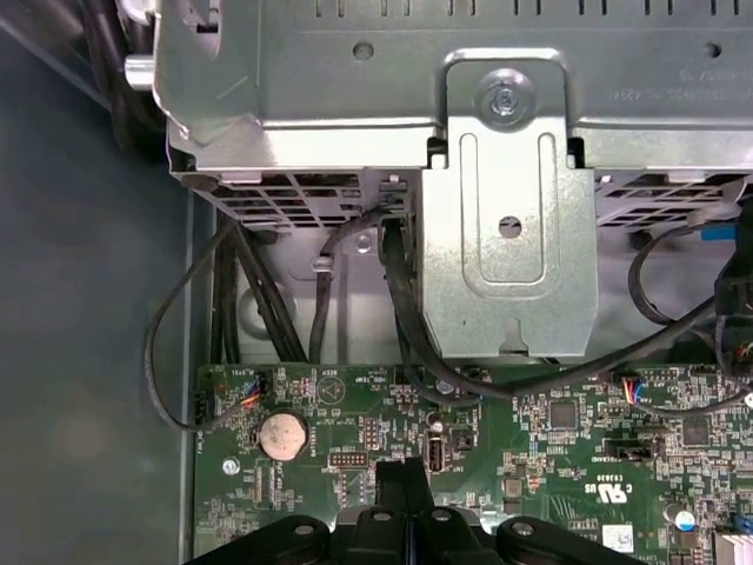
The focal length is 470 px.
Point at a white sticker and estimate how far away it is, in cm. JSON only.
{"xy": [618, 534], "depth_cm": 20.0}
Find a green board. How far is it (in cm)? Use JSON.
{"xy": [537, 456], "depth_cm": 20.3}
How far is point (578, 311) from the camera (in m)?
0.126
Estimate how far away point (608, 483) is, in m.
0.202
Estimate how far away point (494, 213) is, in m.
0.129
